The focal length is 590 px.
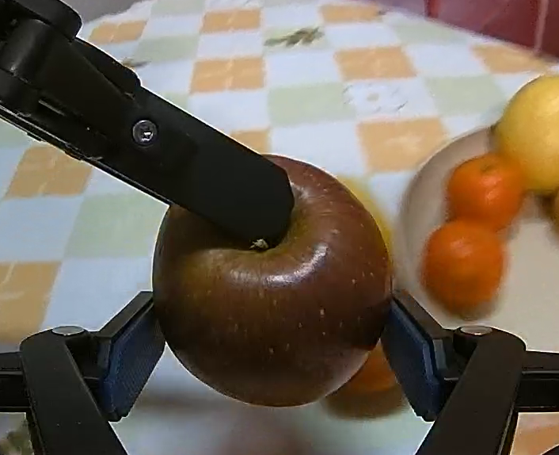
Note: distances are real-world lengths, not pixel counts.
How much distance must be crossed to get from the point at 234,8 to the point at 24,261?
0.349 metres

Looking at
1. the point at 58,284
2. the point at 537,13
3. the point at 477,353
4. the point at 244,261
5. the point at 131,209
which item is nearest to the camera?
the point at 477,353

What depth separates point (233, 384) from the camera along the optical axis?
12.9 cm

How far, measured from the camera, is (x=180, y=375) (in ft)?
0.781

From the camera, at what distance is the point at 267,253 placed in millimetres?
124

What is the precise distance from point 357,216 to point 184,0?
513mm

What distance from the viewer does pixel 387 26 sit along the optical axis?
1.582ft

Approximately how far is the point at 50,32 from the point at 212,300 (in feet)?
0.204

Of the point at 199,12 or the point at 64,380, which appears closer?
the point at 64,380

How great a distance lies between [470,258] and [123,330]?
0.522ft

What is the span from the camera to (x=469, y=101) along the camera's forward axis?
1.241 ft

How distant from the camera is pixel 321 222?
0.127 metres

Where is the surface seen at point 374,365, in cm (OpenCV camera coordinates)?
(3.4, 4.9, 20.6)

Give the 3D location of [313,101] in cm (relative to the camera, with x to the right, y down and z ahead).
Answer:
(2.3, -8.5, 39.4)

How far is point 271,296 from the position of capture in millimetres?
120

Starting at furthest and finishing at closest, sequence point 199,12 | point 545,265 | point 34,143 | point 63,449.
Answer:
point 199,12 > point 34,143 > point 545,265 > point 63,449

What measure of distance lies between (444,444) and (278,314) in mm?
58

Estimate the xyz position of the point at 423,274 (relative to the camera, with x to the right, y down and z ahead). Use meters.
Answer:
(0.060, 0.020, 0.243)

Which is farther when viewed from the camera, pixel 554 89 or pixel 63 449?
pixel 554 89

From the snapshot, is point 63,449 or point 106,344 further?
point 106,344

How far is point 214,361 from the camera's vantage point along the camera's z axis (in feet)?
0.412

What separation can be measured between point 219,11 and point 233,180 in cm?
46.3

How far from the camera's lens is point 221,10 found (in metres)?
0.540
